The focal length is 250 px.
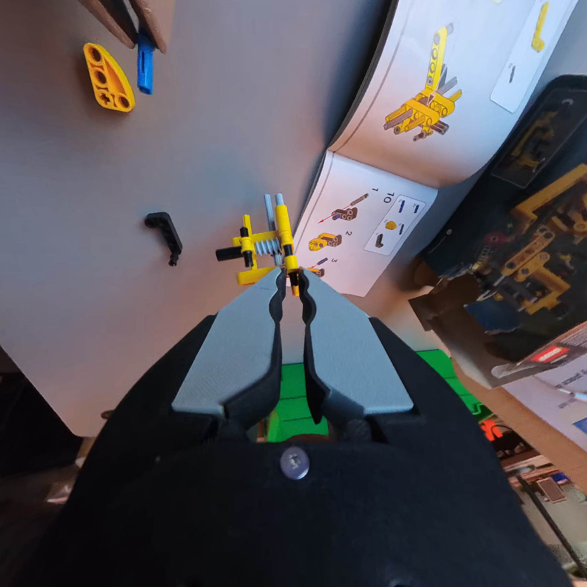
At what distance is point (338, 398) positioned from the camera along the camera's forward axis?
2.64 inches

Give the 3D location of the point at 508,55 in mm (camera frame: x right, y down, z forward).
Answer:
(114, -126, 130)

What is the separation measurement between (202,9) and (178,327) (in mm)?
230

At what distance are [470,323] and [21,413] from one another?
34.65 inches

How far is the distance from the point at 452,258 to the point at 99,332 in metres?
0.331

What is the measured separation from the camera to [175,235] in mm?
179

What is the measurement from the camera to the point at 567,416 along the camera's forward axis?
22.2 cm

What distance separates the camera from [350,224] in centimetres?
20.3

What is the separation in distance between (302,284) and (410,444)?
8.3 cm

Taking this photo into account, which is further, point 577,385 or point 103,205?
point 577,385

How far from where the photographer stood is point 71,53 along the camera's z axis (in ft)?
0.378

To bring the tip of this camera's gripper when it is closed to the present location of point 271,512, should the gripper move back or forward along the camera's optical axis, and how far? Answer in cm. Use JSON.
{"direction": "back", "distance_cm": 11.0}

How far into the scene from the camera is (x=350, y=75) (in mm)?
139

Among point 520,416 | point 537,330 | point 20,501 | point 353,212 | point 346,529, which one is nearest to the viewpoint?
point 346,529

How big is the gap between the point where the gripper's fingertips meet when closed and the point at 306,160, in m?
0.078

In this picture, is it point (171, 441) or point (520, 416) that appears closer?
point (171, 441)

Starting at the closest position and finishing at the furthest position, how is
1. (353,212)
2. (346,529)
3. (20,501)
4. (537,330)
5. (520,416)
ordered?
(346,529) < (537,330) < (353,212) < (520,416) < (20,501)

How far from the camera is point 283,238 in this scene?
0.467 feet

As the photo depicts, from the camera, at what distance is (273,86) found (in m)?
0.137

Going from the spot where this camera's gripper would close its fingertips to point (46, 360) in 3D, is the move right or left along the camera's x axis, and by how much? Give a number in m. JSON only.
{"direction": "left", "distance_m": 0.252}

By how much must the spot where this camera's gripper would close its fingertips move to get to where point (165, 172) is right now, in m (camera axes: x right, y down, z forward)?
(-0.081, -0.062, 0.003)

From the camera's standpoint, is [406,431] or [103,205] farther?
[103,205]

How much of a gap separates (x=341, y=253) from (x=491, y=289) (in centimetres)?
11.4

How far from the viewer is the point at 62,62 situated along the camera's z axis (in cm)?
11.7

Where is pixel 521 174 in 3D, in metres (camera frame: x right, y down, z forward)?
(0.157, -0.082, 0.169)

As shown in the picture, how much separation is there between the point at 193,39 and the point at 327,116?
0.255ft

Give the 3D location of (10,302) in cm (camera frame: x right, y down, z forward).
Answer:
(-22.8, 0.7, 19.9)
